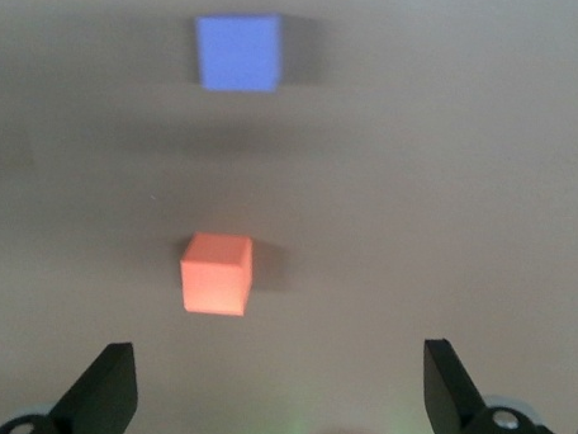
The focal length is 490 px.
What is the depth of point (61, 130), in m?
0.52
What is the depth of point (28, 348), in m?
0.65
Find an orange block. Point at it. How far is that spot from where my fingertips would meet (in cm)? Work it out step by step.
Where the fingertips would meet: pixel (280, 349), depth ~ 16.4 cm
Orange block: pixel (217, 260), depth ~ 50.8 cm
Forward = object depth - fingertip depth = 50.8 - 16.4 = 34.4 cm
Right of the fingertips ~ -8.8 cm
Down from the fingertips ~ 3.3 cm
Straight-line distance = sqrt(forward**2 + right**2 + down**2) = sqrt(34.4**2 + (-8.8)**2 + 3.3**2) = 35.7 cm
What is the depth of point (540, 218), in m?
0.52
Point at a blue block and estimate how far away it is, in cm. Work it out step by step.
Location: (240, 45)
Edges: (199, 52), (280, 52)
Span in pixels = 280 - 199 = 81 px
Real span ~ 6.9 cm
Depth = focal length * real span / span in pixels = 490 * 6.9 / 81 = 41.7 cm
